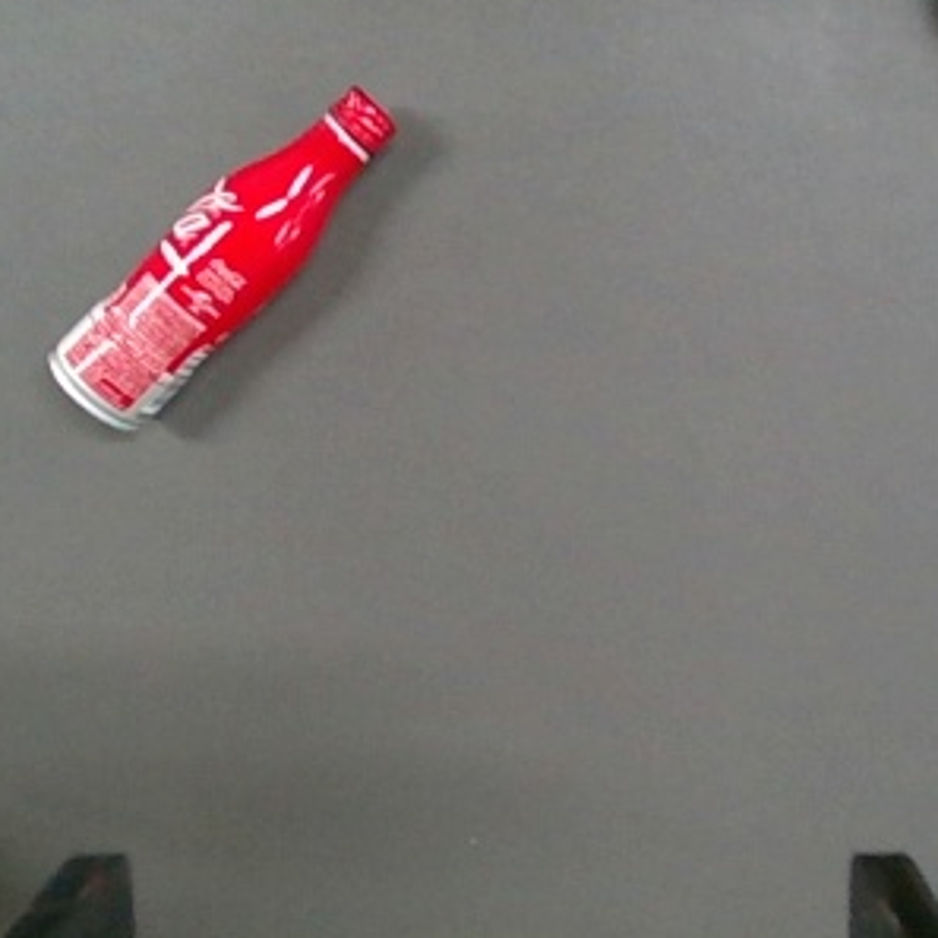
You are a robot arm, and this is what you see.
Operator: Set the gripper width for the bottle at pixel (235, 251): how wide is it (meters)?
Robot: 0.050
